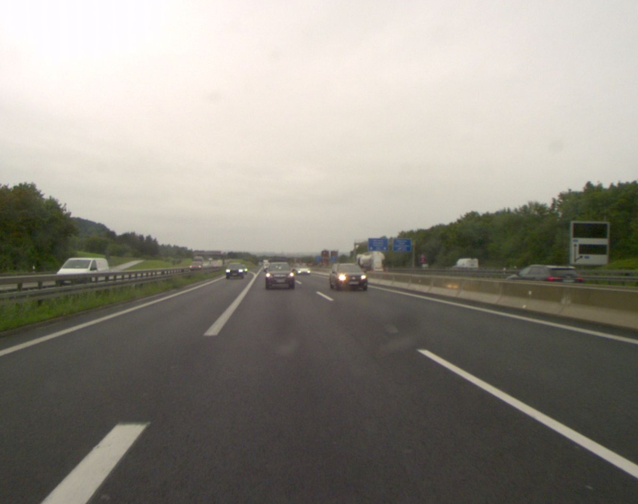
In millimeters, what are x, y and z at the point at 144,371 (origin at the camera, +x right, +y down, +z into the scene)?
(-2801, 1893, 7520)

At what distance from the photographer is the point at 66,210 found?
5775 cm

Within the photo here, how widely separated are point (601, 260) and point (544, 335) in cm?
6603

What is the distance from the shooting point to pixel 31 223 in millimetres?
47554

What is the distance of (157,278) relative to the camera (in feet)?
97.8

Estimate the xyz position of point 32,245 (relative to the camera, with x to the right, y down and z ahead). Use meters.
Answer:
(-28.88, -0.66, 46.89)

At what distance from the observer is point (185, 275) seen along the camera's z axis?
40.7 metres

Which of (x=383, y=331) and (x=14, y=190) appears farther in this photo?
(x=14, y=190)

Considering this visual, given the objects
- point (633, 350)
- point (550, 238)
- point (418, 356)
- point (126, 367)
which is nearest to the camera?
point (126, 367)

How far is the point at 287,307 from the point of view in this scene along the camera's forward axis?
59.1 ft

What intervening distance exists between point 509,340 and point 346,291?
1627 cm

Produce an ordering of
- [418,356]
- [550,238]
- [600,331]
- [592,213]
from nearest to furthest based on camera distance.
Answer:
[418,356]
[600,331]
[592,213]
[550,238]

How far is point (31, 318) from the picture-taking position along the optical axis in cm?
1283

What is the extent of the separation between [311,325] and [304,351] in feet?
12.4

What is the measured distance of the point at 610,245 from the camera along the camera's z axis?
227ft

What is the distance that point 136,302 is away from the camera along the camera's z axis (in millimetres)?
22154

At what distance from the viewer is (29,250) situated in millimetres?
46130

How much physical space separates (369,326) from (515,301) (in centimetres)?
582

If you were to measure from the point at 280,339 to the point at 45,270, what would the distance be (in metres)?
47.3

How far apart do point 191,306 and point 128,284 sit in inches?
234

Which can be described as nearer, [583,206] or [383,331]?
[383,331]

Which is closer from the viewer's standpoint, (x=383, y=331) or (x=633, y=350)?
(x=633, y=350)

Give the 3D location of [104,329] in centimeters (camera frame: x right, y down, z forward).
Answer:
(-582, 208, 1273)
